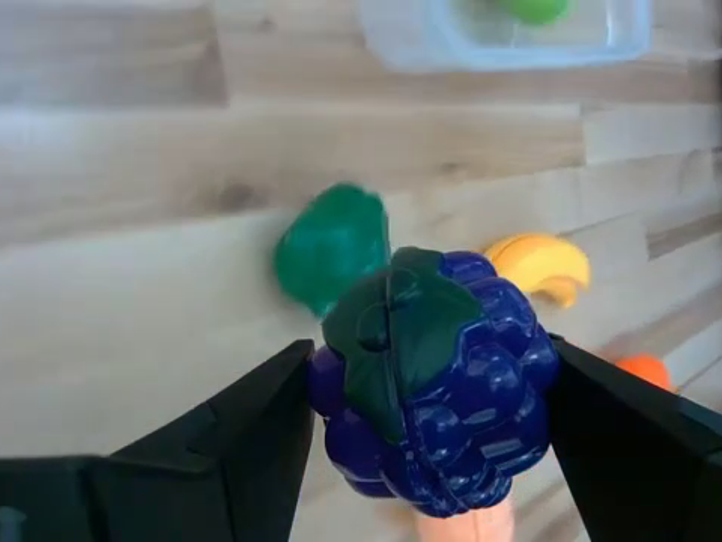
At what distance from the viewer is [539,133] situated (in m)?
0.321

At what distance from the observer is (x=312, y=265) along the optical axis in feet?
0.626

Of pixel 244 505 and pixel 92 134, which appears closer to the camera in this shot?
pixel 244 505

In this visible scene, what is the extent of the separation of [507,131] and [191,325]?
221mm

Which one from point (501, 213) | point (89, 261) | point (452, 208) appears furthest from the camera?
point (501, 213)

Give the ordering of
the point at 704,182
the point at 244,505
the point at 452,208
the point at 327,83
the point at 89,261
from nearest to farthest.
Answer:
the point at 244,505 < the point at 89,261 < the point at 327,83 < the point at 452,208 < the point at 704,182

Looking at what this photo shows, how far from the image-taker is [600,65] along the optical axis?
14.37 inches

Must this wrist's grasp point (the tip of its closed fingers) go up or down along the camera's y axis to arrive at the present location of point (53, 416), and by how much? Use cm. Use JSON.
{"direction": "down", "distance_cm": 3.0}

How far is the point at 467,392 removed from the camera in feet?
0.252

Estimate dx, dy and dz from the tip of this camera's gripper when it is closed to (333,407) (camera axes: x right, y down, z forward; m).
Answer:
(-0.019, 0.003, -0.024)

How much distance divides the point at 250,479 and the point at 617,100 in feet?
1.363

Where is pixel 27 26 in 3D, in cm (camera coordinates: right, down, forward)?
(-11.1, -8.2, 16.6)

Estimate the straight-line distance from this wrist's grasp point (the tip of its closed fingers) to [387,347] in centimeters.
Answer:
3.0

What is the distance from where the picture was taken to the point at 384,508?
0.250m

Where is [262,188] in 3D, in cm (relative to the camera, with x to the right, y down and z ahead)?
(-4.2, -3.5, 21.3)

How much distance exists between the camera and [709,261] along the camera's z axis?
1.591ft

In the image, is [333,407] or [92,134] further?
[92,134]

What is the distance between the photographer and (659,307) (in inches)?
16.63

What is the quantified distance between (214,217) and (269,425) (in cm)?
14.2

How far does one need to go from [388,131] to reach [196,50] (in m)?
0.098

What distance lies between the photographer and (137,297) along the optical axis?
0.186 metres

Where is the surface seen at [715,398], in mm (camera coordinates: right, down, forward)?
(375, 135, 496)

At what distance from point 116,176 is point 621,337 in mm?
374

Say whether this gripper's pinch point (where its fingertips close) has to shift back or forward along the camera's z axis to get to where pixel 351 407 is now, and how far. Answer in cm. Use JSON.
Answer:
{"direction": "back", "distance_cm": 2.7}

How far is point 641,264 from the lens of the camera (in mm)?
402

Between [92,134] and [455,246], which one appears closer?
[92,134]

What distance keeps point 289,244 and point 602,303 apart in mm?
277
